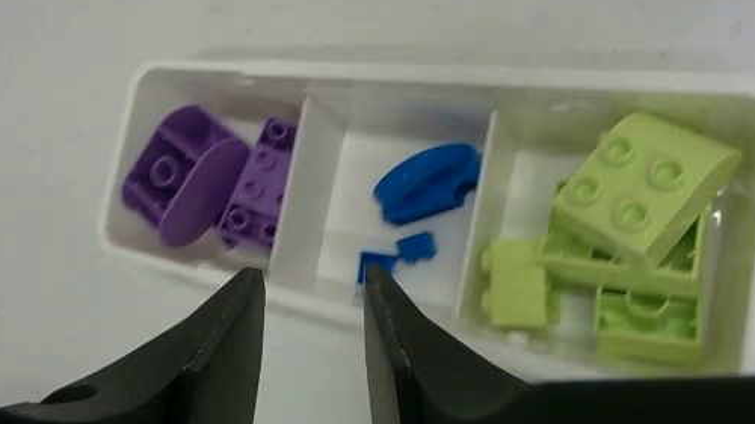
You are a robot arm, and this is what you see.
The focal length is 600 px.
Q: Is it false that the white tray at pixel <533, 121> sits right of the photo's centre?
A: No.
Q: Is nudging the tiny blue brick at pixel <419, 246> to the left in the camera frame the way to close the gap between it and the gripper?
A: Yes.
